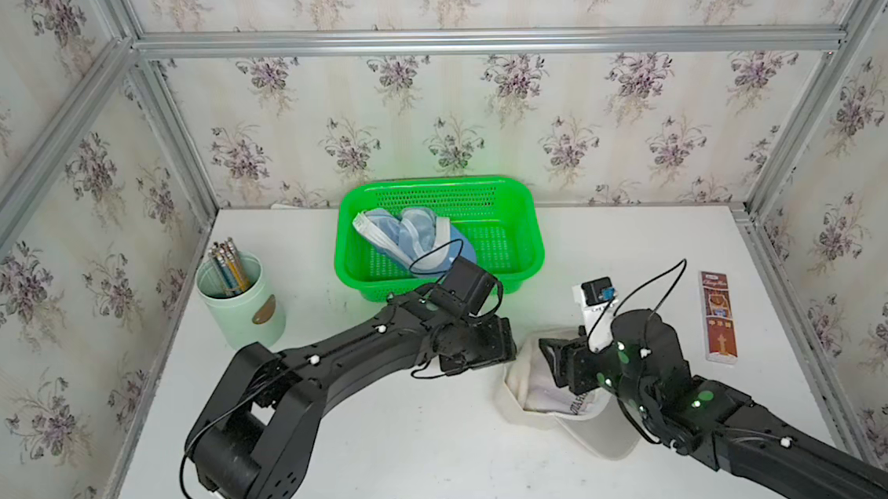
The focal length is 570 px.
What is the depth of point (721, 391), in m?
0.608
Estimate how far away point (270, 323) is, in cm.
95.8
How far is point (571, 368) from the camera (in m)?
0.725
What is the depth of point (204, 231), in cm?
124.4
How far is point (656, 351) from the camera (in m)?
0.597
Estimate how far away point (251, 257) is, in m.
0.949
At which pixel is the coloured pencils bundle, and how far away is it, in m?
(231, 271), 0.922 m
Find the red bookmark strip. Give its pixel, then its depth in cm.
(719, 330), 102.2 cm
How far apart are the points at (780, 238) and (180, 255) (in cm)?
122.8
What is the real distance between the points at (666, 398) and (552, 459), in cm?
31.4
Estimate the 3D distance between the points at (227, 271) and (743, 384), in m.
0.871
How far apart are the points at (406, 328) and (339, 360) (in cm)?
10.1
